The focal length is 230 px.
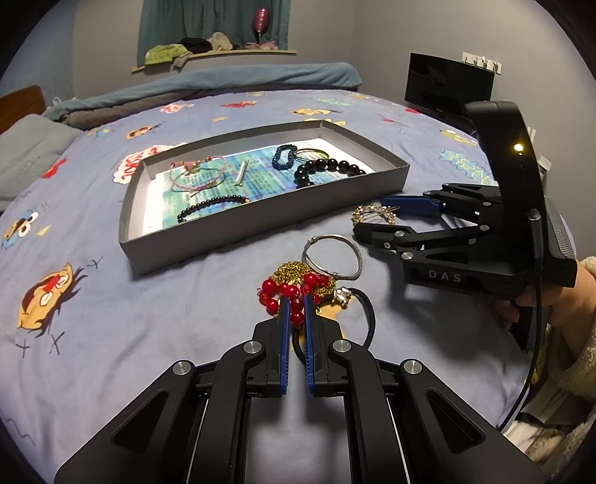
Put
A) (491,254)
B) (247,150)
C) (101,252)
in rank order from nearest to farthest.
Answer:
(491,254) → (101,252) → (247,150)

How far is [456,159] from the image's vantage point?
0.364 metres

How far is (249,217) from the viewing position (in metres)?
0.171

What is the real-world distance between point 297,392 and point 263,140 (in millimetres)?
327

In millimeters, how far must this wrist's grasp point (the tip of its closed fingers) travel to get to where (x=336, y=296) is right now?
28

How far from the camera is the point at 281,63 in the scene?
5.902 ft

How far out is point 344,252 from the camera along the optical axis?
0.578 feet

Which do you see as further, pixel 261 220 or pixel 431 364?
pixel 261 220

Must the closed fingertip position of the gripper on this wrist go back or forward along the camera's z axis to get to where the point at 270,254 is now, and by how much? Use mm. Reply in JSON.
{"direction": "forward", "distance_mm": 39}

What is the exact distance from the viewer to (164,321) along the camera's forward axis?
12.2cm

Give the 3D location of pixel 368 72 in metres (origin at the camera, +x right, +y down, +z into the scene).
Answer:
(0.717, -1.756, 1.749)

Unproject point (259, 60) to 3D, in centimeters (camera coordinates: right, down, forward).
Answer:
(-37.6, -184.5, 170.2)

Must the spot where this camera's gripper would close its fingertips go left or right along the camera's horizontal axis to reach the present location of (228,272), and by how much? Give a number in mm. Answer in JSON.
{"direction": "left", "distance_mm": 48}

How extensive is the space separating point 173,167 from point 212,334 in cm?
25.8

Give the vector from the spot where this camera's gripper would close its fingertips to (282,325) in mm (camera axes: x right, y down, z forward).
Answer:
(-6, -2, -41)

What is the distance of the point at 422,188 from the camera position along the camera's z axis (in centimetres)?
25.6

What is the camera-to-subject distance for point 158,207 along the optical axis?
217 millimetres

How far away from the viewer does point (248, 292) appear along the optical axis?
145mm

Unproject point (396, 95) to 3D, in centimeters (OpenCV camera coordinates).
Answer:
(86.0, -131.3, 154.5)

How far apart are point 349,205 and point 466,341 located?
16.2 cm

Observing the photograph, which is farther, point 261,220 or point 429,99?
point 429,99

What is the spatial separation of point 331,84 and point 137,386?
4.613 feet

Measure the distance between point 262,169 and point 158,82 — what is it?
106.0 centimetres

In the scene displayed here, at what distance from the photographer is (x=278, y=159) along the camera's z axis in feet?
0.978

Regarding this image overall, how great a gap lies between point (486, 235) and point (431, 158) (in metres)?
0.305

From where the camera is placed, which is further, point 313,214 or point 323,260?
point 313,214

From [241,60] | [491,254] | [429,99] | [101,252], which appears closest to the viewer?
[491,254]
